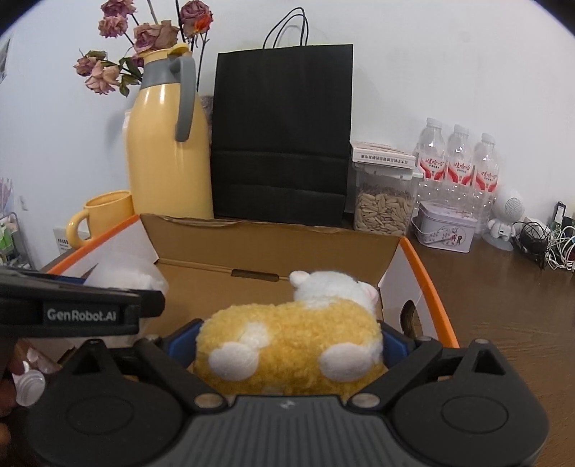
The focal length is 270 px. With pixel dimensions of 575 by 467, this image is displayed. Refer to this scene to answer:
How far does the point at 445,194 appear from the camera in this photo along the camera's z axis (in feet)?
1.454

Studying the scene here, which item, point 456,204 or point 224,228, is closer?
point 224,228

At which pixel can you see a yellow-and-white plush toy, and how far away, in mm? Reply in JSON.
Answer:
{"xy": [287, 341], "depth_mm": 103}

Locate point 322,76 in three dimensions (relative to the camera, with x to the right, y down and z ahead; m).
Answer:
(0.055, -0.295, 0.356)

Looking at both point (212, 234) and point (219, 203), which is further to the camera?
point (219, 203)

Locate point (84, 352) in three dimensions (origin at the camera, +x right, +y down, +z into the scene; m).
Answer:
(-0.069, 0.032, 0.067)

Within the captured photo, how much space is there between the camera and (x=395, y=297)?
0.243m

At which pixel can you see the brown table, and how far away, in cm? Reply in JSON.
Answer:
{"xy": [503, 305], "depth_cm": 27.1}

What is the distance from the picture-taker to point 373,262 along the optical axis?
0.288 meters

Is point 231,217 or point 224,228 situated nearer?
point 224,228

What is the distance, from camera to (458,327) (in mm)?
243

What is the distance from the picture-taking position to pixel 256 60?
375mm

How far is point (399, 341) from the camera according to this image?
99 millimetres

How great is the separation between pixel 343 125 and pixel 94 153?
0.781 metres

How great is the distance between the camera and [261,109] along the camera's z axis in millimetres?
413

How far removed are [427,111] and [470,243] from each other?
27.5cm

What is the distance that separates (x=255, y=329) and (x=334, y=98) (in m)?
0.397

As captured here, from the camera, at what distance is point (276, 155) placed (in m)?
0.440

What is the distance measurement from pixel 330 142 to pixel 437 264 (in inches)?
10.19
